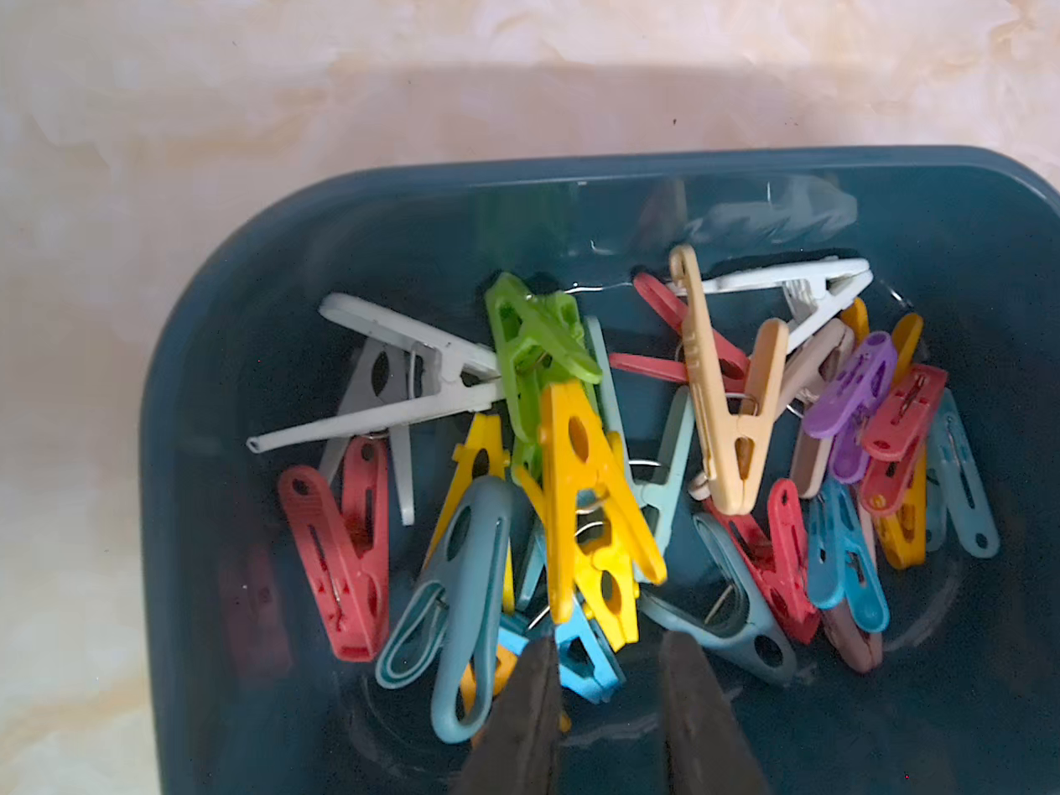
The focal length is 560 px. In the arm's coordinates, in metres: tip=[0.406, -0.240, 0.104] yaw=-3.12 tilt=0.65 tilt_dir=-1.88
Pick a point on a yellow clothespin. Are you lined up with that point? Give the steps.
Yellow clothespin: pixel (584, 500)
Where the gripper would land if lowered vertically: (545, 590)
Offset right in the picture ~ 0.011 m
Offset up in the picture ~ 0.022 m
Picture right, in the arm's axes = (cos(yaw), sin(yaw)) = (cos(-3.12), sin(-3.12)) = (-1.000, -0.022)
Picture up, in the arm's axes = (-sin(yaw), cos(yaw)) = (0.022, -1.000)
Move = offset right * picture right + offset up * picture up = 0.011 * (-1.000, -0.022) + 0.022 * (0.022, -1.000) = (-0.011, -0.022) m
Target = tip + move = (0.406, -0.240) + (-0.011, -0.022) = (0.395, -0.262) m
Length of the move = sqrt((-0.011)**2 + (-0.022)**2) = 0.025 m
Lined up (within 0.02 m)? 0.025 >= 0.02, so no
